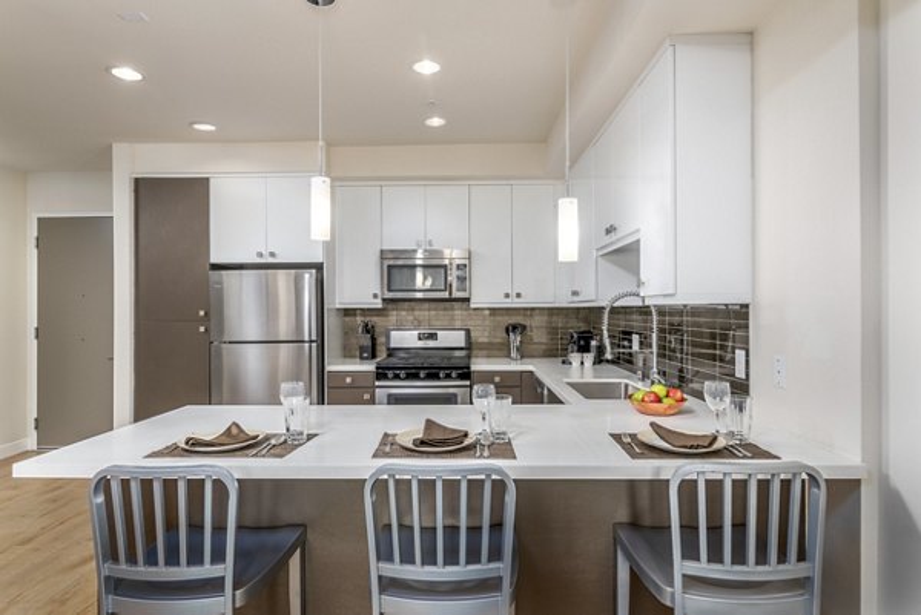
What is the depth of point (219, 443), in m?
1.684
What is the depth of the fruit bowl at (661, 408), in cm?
220.1
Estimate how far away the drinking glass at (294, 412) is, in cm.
184.6
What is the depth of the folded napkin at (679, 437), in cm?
169.1
